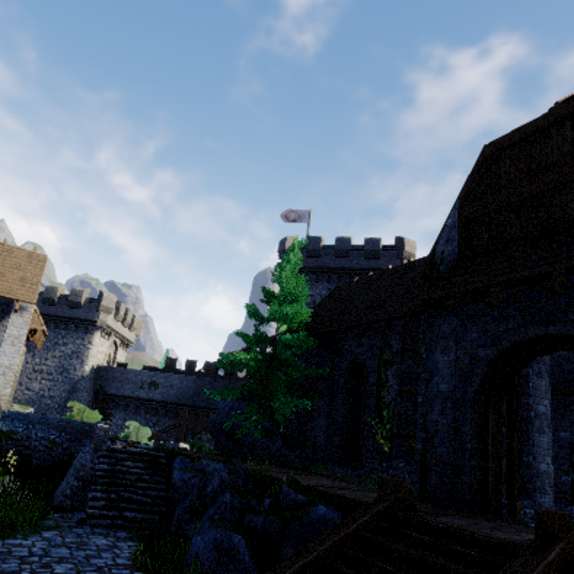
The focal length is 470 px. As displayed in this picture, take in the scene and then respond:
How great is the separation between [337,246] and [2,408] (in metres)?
28.1

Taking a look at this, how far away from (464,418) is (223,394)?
1020 cm

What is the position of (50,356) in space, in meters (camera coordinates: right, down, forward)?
(-22.30, 6.58, 42.32)

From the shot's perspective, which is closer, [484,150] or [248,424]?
[484,150]

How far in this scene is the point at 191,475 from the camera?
511 inches

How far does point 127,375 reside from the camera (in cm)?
4306

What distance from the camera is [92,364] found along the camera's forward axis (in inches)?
1688

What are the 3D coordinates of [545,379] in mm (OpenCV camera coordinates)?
(7106, 2598, 13268)

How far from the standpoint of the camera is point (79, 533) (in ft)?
37.6

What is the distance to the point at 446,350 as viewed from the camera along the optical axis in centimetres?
1180

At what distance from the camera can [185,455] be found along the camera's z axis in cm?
1629

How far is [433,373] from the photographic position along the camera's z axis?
11.9 meters

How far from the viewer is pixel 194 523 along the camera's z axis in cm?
1106

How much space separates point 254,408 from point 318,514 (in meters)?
10.1

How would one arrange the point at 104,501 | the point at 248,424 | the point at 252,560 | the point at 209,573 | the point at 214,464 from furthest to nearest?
the point at 248,424 → the point at 104,501 → the point at 214,464 → the point at 209,573 → the point at 252,560

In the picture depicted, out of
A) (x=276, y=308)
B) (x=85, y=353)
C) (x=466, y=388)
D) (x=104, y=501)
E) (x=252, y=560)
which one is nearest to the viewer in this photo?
(x=252, y=560)

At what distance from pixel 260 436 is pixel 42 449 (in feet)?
29.2

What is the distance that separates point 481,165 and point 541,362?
223 inches

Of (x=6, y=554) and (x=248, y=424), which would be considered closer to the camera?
(x=6, y=554)

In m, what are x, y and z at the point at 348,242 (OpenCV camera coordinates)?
(5.20, -3.71, 40.64)

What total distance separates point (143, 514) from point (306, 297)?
33.9ft

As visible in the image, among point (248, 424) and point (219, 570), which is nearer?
point (219, 570)

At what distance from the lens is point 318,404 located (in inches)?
802
